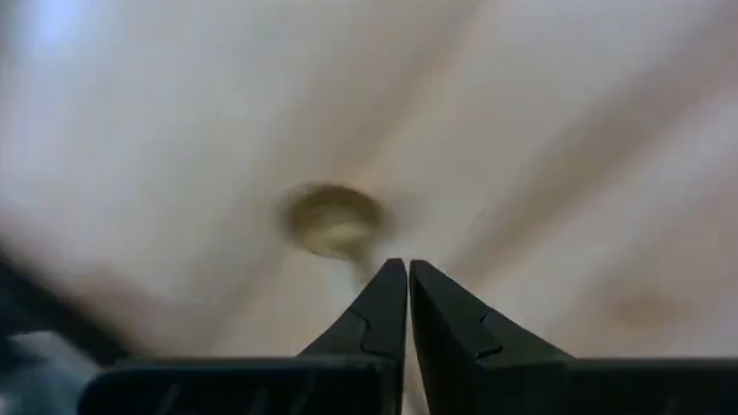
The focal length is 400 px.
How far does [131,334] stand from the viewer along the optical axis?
0.199m

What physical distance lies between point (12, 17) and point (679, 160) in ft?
0.827

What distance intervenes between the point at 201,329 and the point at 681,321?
0.660ft

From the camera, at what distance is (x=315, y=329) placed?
0.575ft

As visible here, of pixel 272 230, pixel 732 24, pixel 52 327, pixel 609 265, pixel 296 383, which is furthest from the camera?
pixel 52 327

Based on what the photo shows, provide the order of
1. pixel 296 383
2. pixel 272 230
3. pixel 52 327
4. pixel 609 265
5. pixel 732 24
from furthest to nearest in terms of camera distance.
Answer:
pixel 52 327 → pixel 272 230 → pixel 609 265 → pixel 732 24 → pixel 296 383

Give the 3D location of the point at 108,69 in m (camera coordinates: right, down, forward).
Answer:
(-0.104, -0.055, 0.156)

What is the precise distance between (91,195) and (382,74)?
14.2 centimetres

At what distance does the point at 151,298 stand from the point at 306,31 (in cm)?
14.4

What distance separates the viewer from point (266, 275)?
0.171 meters

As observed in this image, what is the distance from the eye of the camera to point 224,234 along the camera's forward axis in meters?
0.169

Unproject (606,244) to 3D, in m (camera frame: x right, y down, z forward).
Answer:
(0.085, 0.013, 0.139)

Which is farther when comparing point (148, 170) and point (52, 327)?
point (52, 327)

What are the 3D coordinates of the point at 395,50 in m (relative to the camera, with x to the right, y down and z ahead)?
(0.009, -0.053, 0.133)

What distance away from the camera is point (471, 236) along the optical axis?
0.148 m

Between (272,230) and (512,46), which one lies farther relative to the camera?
(272,230)

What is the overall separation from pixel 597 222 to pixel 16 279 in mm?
269

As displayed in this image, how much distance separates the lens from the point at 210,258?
17.4cm

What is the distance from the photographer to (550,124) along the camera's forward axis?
0.130 meters

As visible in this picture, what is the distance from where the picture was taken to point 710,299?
13.8 cm

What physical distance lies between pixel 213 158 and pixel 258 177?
20 millimetres

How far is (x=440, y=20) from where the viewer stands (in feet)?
0.417
